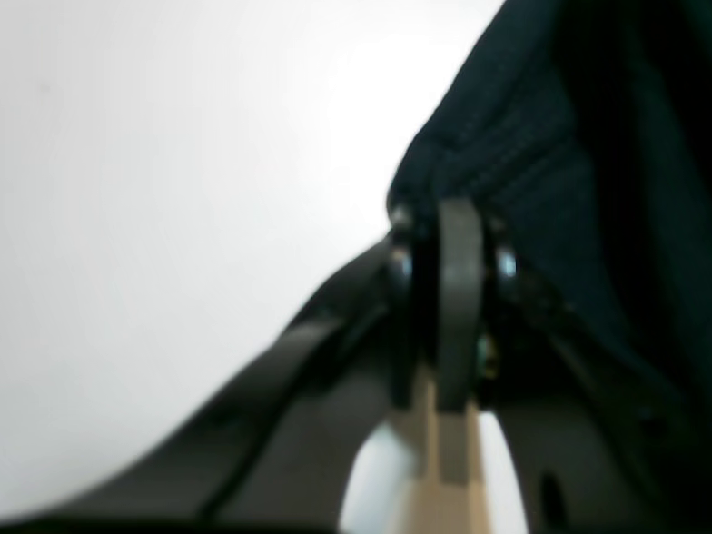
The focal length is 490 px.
**Question:** how far is point (x=354, y=206) from point (x=333, y=34) in real life
[millimetres] Number only.
**Answer:** 47

**Question:** What distance is point (x=141, y=33) from the camera at? [millimetres] Number only.
**Answer:** 135

**Question:** Compute the depth of point (x=354, y=206) in camera coordinates. [millimetres] Number only.
**Answer:** 124

**Question:** If I'm looking through this camera, how far away is point (x=327, y=97)? [millimetres] Number only.
**Answer:** 130

**Question:** I want to know how far point (x=333, y=34) is from the camera. [millimetres] Number only.
**Answer:** 133

**Question:** Distance of point (x=366, y=24) from the lens? [millimetres] Number only.
**Answer:** 133

**Question:** how far is it point (x=141, y=33) to point (x=46, y=399)
[millimetres] Number only.
**Answer:** 91

